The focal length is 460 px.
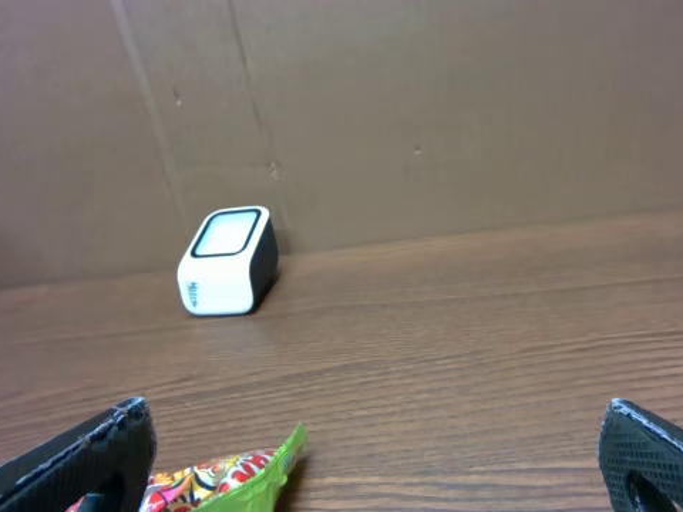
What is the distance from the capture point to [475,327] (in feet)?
1.384

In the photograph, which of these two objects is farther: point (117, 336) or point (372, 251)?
point (372, 251)

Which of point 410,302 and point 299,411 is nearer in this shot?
point 299,411

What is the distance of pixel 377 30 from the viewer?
0.534 meters

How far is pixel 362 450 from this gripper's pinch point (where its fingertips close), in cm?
24.8

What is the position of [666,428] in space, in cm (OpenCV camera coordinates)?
(5.5, 2.9, 7.3)

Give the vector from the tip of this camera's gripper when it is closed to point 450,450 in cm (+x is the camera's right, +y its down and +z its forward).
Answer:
(6.7, 9.6, 21.0)

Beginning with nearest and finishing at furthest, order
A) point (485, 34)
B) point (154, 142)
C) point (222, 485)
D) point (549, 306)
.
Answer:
point (222, 485), point (549, 306), point (485, 34), point (154, 142)

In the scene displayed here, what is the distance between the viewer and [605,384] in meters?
0.326

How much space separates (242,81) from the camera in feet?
1.906

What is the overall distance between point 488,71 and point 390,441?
43.2 cm

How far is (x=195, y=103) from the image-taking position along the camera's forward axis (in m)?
0.600

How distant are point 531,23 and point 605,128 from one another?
157 mm

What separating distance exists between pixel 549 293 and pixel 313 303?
0.251 meters

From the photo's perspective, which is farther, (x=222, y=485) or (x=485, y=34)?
(x=485, y=34)

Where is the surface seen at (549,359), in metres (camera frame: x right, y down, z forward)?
(0.170, 0.084, 0.364)

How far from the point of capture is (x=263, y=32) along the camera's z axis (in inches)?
21.76

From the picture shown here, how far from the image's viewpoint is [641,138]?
540 millimetres

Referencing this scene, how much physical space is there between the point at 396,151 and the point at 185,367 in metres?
0.354

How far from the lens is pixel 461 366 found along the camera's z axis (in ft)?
1.244

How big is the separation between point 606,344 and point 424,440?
0.575ft

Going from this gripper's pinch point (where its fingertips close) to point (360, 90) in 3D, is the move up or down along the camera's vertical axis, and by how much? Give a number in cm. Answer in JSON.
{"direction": "up", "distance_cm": 23.8}

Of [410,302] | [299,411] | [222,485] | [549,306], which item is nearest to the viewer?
[222,485]

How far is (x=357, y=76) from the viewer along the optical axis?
1.830ft

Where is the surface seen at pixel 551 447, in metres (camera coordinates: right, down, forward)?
(0.137, 0.125, 0.290)

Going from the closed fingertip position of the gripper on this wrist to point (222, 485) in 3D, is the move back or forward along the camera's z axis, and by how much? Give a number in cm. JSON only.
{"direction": "forward", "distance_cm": 16.1}

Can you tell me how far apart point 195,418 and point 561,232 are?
0.464 metres
